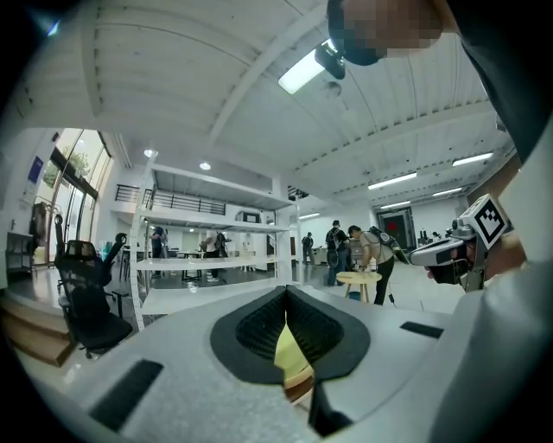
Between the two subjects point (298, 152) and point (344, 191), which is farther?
point (344, 191)

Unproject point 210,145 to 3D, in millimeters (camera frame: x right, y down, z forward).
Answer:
(-1077, -1175, 1712)

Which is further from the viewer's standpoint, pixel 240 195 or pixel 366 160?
pixel 366 160

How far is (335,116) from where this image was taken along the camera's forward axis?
1.47 m

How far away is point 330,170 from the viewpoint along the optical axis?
2902mm

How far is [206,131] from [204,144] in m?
0.22

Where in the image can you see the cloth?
[289, 356]

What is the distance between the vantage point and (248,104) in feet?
4.27

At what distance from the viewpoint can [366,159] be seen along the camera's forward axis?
2355 mm

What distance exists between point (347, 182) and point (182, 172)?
3760 millimetres

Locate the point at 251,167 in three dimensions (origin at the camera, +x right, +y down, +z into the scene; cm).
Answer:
(-53.5, -102.6, 232.3)

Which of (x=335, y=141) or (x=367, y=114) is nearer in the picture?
(x=367, y=114)

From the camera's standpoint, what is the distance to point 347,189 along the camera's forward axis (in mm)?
3853

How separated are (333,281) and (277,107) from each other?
3.76 metres

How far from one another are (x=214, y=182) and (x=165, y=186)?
2.223ft

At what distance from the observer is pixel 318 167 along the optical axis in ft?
8.11

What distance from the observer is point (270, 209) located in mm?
2381

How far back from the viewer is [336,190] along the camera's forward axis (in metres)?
4.02
